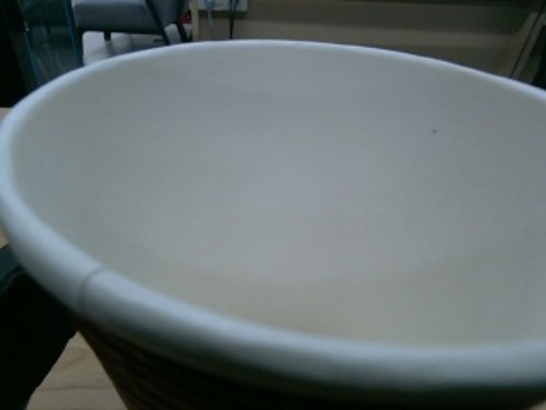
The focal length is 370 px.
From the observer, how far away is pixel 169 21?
3116mm

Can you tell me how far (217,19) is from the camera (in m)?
1.310

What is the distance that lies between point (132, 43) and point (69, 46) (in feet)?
5.261

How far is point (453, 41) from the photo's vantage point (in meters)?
1.400

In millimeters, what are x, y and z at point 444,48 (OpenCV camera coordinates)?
(628, -576, 1414)

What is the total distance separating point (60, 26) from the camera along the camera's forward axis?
5.563 feet

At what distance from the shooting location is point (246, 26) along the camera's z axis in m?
1.332

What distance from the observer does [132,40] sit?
10.921 ft

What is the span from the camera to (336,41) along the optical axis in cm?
137.9

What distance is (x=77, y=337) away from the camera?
0.141 meters

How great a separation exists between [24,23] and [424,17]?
1.452 m

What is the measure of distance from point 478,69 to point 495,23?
0.522ft

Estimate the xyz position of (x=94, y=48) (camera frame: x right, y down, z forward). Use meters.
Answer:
(-1.550, -1.359, 3.091)

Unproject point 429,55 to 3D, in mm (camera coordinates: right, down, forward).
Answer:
(577, -556, 1424)

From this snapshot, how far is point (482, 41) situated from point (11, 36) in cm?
165.7

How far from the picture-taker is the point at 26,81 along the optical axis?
1.286 m
